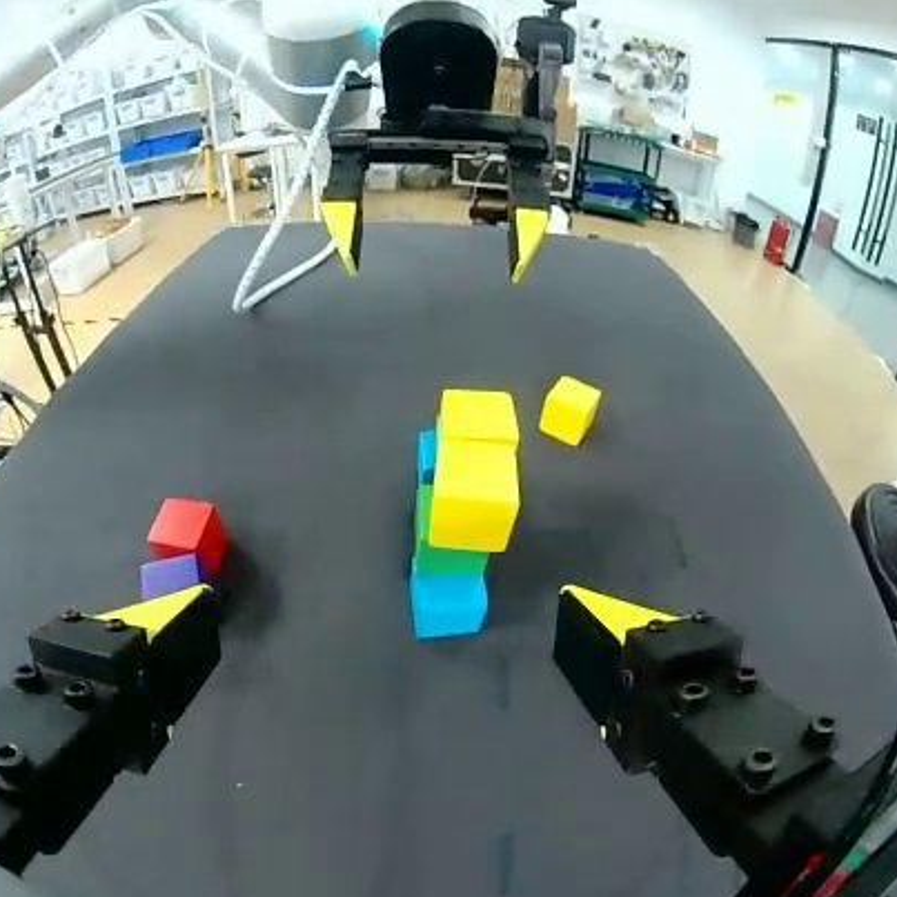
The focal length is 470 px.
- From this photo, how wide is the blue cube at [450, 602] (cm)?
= 3.2
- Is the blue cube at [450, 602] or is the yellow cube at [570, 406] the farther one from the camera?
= yellow cube
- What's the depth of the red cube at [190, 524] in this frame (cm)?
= 21.7
